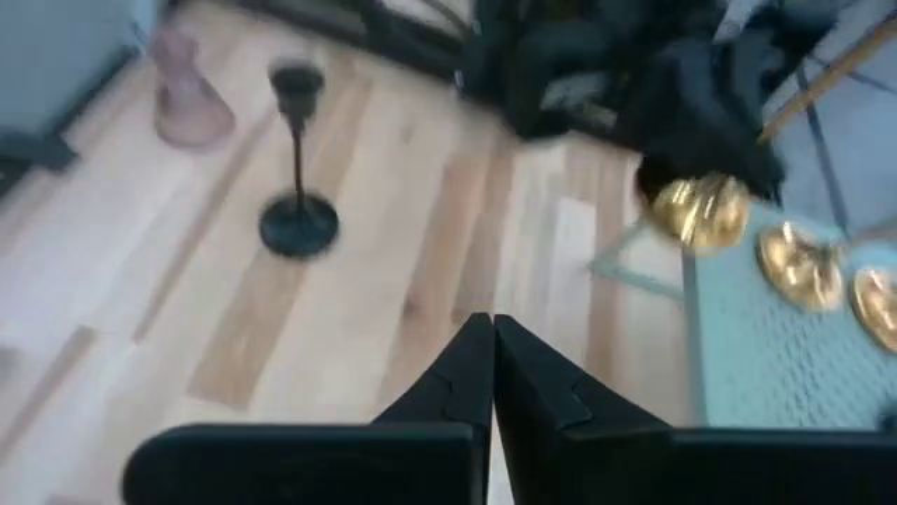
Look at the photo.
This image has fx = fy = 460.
If you pull the black candlestick toward the centre of the photo, on which side of it are you, left or right?
Answer: right
Answer true or false: in the wrist camera view, the gripper is to the right of the black candlestick.
Answer: true
